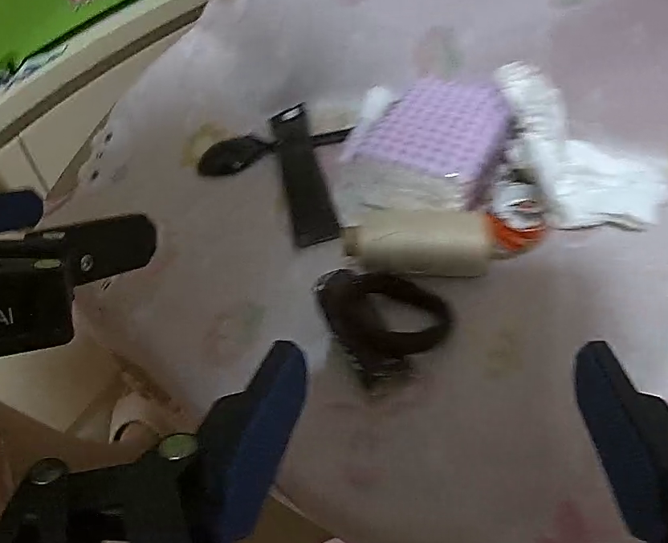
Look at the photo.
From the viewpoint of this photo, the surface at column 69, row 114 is 44.6 cm away.
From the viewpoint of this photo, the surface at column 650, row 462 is 6.5 cm away.
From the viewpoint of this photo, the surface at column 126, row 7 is 47.8 cm away.
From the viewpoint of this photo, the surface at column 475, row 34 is 21.4 cm away.
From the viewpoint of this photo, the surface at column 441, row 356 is 16.3 cm away.
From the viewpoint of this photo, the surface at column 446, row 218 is 17.6 cm away.
